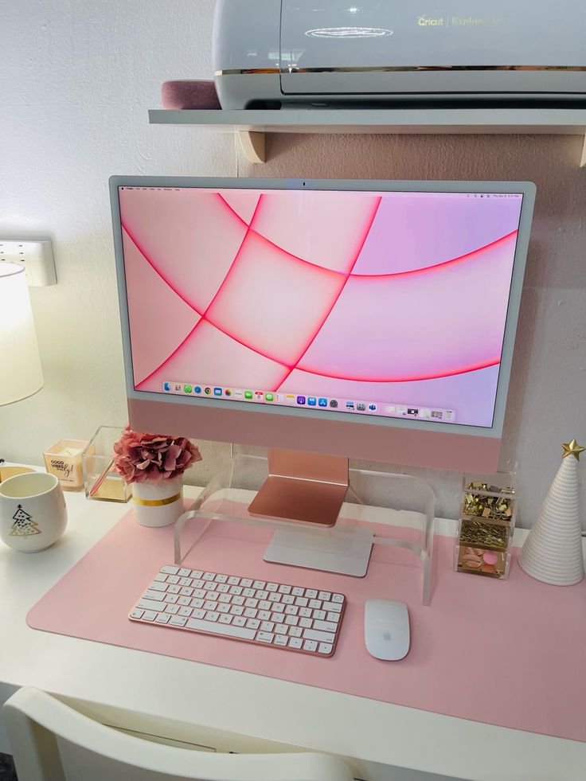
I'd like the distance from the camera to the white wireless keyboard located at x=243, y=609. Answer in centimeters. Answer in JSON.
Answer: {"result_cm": 124.1}
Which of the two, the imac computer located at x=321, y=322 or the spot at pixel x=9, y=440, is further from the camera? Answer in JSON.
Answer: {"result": "spot at pixel x=9, y=440"}
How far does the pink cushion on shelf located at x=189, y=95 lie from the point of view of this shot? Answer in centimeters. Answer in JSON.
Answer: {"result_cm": 121.3}
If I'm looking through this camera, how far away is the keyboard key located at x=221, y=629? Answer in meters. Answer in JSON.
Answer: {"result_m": 1.208}
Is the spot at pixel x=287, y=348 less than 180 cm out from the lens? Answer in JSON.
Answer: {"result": true}
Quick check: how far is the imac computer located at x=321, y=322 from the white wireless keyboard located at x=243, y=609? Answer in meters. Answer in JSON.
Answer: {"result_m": 0.408}
